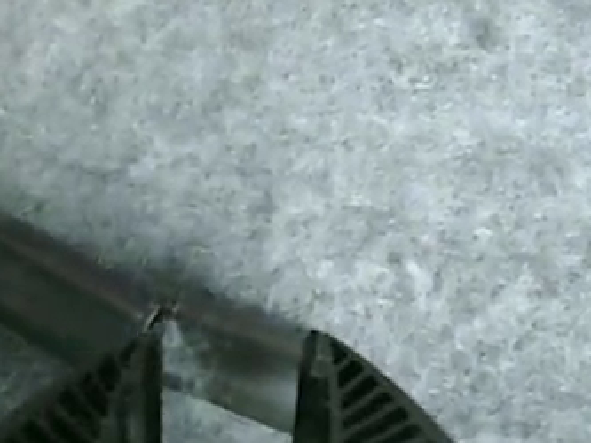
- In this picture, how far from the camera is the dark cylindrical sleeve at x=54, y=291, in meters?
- It's 0.139 meters away.
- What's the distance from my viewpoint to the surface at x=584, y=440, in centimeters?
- The depth is 16.1 centimeters.
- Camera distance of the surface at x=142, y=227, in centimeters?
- The camera is 15.7 centimeters from the surface at x=142, y=227.
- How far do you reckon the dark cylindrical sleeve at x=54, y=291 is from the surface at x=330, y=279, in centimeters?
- Looks like 5.4 centimeters.
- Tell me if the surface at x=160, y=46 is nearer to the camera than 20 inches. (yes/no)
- yes
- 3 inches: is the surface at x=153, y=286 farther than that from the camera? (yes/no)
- yes
